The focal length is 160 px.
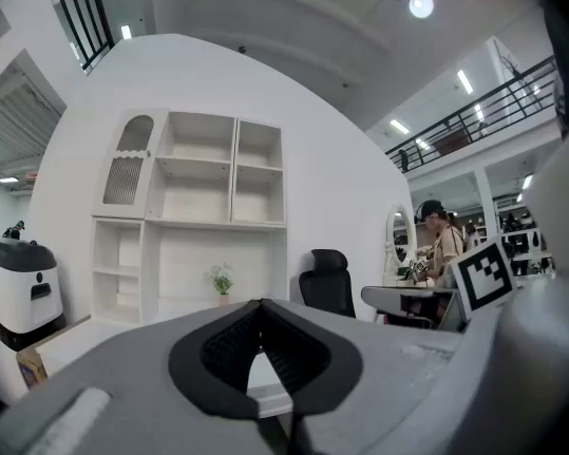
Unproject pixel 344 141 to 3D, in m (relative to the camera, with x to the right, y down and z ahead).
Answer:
(0.638, -0.869, 1.498)

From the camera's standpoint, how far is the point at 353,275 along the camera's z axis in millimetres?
1288

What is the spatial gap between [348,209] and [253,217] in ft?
2.757

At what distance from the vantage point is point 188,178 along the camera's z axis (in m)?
0.864

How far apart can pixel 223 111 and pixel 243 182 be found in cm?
63.9

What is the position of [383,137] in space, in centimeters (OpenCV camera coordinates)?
(370.0, -319.4, 497.2)

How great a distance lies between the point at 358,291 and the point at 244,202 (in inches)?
46.80

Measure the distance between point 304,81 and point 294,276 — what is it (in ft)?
16.430

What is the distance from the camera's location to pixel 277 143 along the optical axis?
0.946 m

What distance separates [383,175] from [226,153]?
1720 mm

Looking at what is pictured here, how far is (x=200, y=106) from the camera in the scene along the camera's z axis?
0.928 metres

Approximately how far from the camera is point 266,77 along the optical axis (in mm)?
1239

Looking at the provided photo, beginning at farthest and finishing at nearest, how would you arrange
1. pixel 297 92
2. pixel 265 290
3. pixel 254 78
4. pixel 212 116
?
pixel 297 92
pixel 254 78
pixel 265 290
pixel 212 116

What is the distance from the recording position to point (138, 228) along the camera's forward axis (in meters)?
0.712

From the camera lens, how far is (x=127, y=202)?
51.3 centimetres

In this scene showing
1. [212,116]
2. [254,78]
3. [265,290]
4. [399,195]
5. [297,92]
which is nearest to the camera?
[212,116]

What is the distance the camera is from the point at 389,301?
17.8cm

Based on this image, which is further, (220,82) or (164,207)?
(220,82)

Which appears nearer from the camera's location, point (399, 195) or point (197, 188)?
point (197, 188)

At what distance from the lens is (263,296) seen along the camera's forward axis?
3.180 ft

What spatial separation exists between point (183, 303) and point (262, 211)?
75.6cm

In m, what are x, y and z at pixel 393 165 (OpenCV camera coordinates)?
(1.456, -0.800, 1.861)

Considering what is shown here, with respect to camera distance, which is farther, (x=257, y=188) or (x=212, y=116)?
(x=257, y=188)
